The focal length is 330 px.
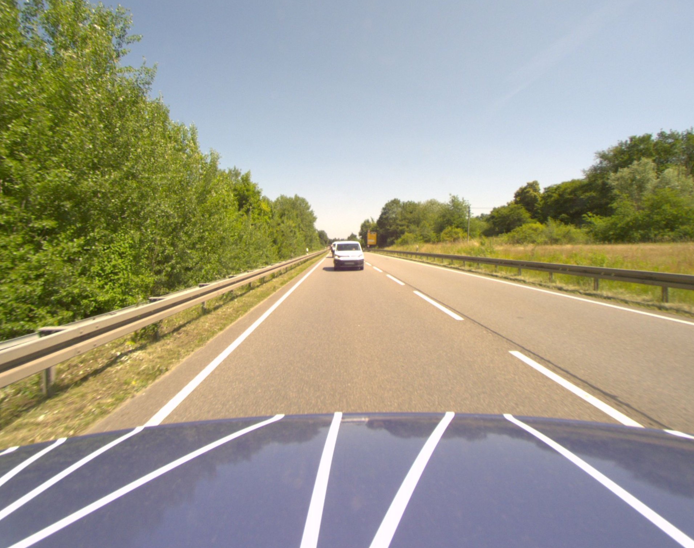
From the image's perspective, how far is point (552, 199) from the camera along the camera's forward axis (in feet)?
205

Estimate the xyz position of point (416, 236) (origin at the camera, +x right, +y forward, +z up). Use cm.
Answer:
(1178, 5714, 665)

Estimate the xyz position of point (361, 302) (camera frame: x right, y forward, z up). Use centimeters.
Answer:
(38, 939, -78)

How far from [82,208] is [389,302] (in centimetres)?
741

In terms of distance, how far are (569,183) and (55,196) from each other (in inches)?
2914

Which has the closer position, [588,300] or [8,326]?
[8,326]

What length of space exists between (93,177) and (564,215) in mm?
68479

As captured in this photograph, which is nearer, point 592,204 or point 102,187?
point 102,187

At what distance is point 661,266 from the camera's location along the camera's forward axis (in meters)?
12.9

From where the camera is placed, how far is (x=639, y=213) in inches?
1399

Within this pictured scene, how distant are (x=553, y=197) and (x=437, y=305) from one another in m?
73.5

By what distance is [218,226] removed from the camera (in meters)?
14.7

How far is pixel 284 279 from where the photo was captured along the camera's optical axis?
51.1 feet

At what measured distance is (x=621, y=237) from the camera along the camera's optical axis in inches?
1385

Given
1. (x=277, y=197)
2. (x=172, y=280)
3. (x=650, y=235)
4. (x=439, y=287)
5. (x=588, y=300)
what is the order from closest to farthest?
1. (x=588, y=300)
2. (x=172, y=280)
3. (x=439, y=287)
4. (x=650, y=235)
5. (x=277, y=197)

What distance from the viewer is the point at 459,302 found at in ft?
29.8

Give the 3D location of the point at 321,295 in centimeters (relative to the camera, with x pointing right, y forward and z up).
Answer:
(-86, 1106, -67)

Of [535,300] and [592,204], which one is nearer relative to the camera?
[535,300]

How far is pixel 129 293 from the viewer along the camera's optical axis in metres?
7.49

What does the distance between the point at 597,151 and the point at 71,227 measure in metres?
73.0

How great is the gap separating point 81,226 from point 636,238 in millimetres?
44083

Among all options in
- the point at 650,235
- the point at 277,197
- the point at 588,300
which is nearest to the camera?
the point at 588,300

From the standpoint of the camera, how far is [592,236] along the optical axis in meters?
37.9
